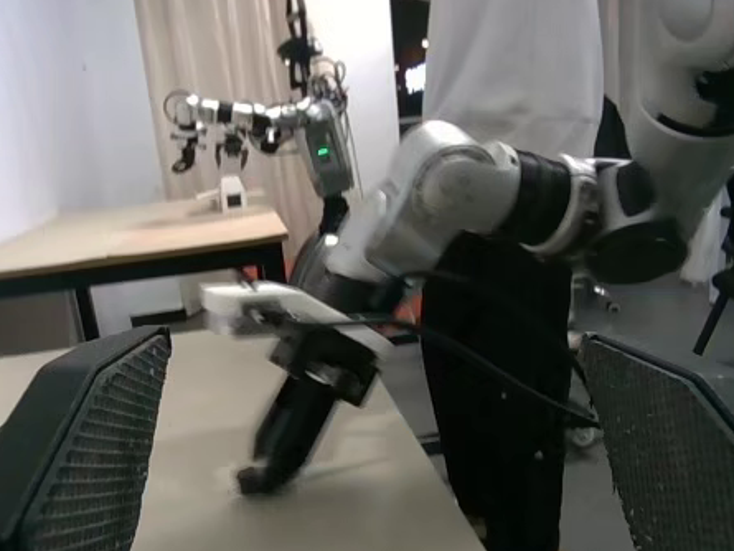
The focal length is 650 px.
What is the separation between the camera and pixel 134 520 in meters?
0.08

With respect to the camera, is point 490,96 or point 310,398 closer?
point 310,398

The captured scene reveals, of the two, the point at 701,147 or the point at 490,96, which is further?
the point at 490,96

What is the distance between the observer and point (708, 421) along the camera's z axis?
72 millimetres

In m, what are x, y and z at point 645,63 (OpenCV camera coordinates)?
(0.152, -0.116, 0.367)

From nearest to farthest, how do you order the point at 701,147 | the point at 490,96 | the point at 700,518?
the point at 700,518 → the point at 701,147 → the point at 490,96

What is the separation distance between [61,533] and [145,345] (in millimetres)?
34

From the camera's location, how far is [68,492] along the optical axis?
0.06 metres

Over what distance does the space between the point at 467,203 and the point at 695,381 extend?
321 mm

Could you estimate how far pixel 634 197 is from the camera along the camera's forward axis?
0.41m

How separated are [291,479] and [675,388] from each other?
0.35 meters

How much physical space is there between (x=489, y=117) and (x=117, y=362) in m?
0.91

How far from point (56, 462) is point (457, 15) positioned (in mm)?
984

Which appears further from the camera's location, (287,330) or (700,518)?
(287,330)

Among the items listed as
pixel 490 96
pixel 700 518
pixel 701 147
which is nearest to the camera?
pixel 700 518

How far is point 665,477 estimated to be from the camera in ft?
0.26

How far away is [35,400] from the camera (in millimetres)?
69

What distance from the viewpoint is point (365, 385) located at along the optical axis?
1.341 ft

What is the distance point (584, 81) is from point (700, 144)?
590 mm

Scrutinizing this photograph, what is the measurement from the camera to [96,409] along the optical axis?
71 mm

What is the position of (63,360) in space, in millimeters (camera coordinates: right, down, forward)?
(-38, 11, 78)

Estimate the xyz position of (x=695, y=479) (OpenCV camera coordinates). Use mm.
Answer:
(37, 23, 74)

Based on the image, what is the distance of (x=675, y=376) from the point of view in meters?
0.08
